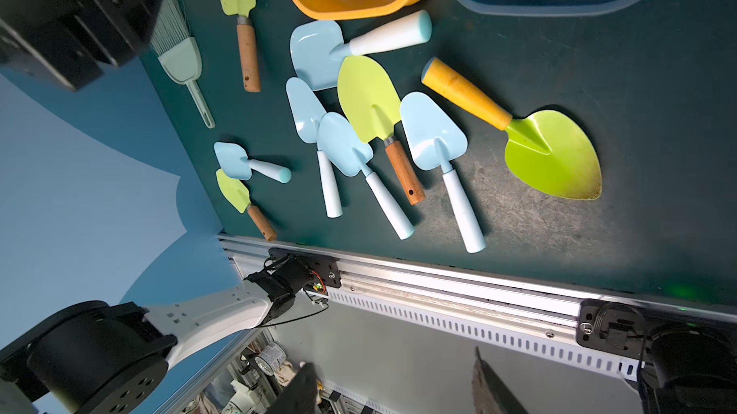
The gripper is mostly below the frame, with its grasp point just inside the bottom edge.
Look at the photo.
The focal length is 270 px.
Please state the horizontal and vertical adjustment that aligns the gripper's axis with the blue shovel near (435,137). Right: 4.9 cm, then up: 3.4 cm.
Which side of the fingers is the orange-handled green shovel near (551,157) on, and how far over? Right: 16.4 cm.
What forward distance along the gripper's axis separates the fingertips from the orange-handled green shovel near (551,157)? About 22.5 cm.
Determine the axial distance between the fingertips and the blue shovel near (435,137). About 27.5 cm.
